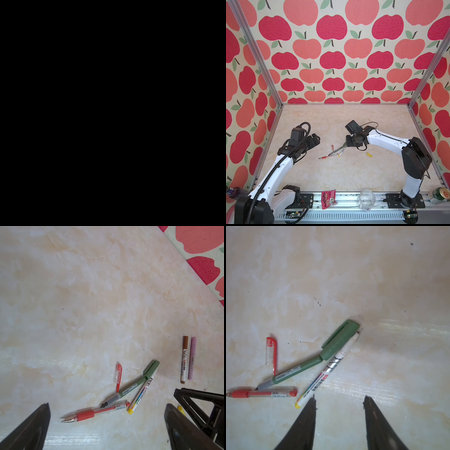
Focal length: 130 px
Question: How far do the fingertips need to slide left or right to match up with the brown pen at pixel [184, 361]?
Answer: Estimate: 9.6 inches right.

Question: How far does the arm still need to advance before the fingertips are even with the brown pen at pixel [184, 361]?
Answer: 10.2 inches forward.

